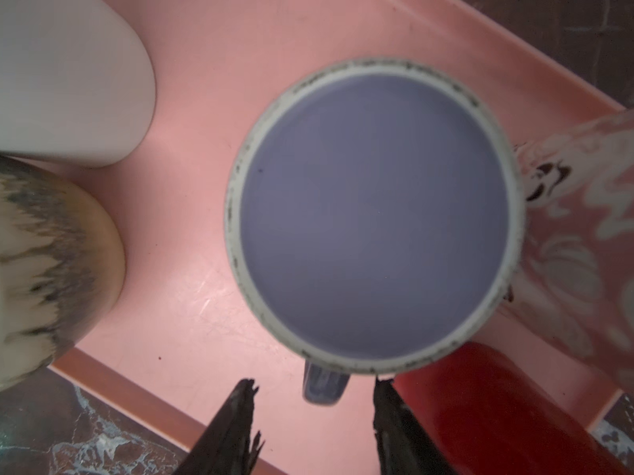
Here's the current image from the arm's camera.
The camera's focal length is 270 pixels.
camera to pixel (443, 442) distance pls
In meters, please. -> 0.113 meters
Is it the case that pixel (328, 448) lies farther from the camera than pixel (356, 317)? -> yes
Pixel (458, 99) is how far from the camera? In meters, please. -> 0.063 meters
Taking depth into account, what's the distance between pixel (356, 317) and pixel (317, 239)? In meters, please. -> 0.022 meters
